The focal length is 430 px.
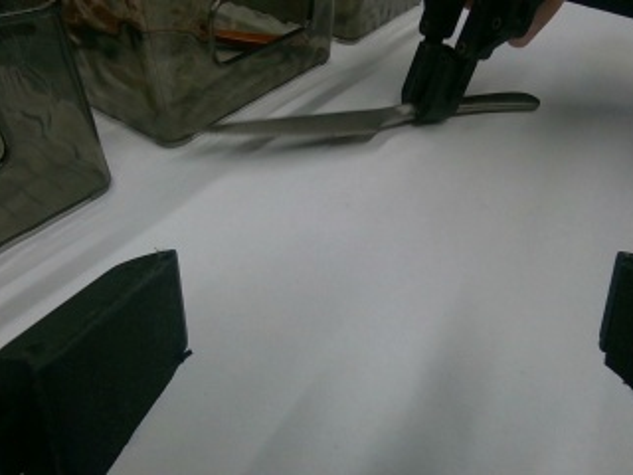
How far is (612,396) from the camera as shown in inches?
5.69

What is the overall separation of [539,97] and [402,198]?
17.1 centimetres

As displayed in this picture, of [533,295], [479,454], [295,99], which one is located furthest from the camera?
[295,99]

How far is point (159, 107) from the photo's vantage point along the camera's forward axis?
8.28 inches

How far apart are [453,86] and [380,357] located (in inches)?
6.57

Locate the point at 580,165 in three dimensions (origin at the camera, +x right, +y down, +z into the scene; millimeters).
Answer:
(160, -44, 245)

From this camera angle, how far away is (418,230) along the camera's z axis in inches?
7.76

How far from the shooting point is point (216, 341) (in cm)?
15.3

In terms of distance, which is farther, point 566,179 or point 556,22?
point 556,22

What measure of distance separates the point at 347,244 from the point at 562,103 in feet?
0.731

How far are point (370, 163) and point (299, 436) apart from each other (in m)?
0.146

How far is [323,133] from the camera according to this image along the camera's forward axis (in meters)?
0.239

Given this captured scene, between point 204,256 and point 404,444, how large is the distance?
104mm

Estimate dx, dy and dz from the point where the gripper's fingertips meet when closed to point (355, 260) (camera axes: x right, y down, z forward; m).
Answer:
(-0.003, 0.002, 0.071)

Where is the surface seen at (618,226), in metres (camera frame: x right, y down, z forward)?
(0.157, -0.006, 0.209)

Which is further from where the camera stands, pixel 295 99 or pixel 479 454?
pixel 295 99

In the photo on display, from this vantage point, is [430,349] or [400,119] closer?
[430,349]

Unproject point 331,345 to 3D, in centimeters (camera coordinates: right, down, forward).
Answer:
(0.6, 3.9, 15.4)

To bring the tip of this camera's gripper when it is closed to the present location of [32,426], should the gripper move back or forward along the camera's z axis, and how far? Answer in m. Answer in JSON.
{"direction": "back", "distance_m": 0.056}

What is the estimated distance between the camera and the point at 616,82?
0.332 meters

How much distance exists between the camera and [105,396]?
0.067m

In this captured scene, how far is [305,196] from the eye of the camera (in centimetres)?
20.9

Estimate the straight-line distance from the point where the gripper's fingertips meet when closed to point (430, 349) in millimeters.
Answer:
59

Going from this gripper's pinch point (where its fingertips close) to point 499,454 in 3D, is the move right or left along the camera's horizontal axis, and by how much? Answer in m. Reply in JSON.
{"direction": "right", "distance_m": 0.038}

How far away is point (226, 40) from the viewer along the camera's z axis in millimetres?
306

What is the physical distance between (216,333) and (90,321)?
0.093 metres

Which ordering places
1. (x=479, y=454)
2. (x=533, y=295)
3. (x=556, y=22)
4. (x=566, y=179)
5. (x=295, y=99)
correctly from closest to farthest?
(x=479, y=454) → (x=533, y=295) → (x=566, y=179) → (x=295, y=99) → (x=556, y=22)
